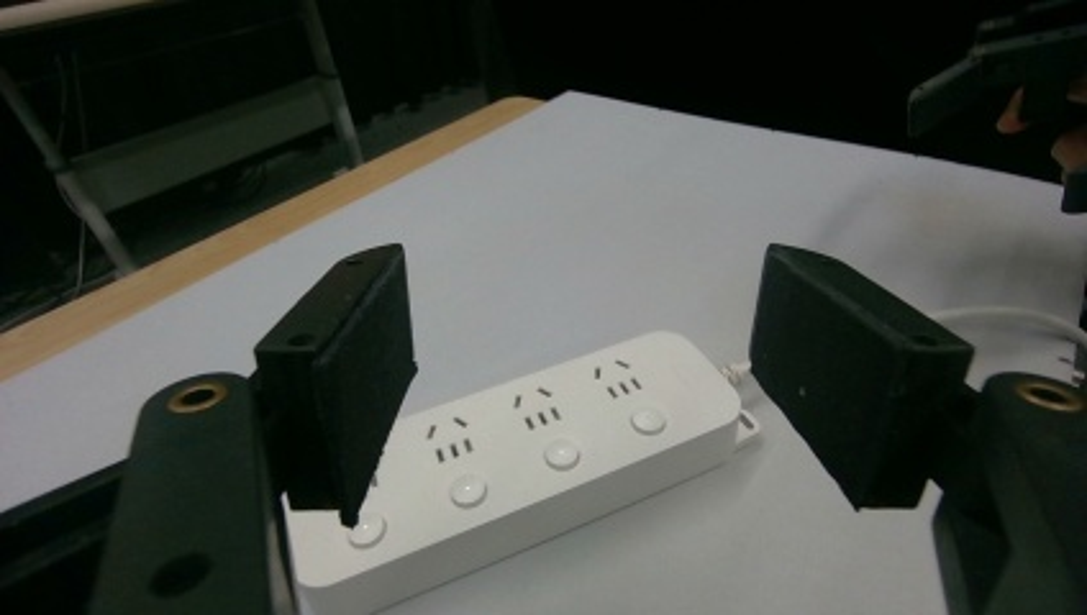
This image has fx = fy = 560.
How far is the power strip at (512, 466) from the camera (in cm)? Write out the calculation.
Actual size: about 7.2 cm
Edges: (482, 393), (543, 539)
Size in the image = sqrt((543 - 482)^2 + (539 - 393)^2) = 158 px
Distance from the camera = focal length * actual size / size in the image = 560 * 7.2 / 158 = 25.5 cm
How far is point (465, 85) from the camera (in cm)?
261.3
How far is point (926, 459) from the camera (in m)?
0.077
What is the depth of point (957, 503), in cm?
7.0
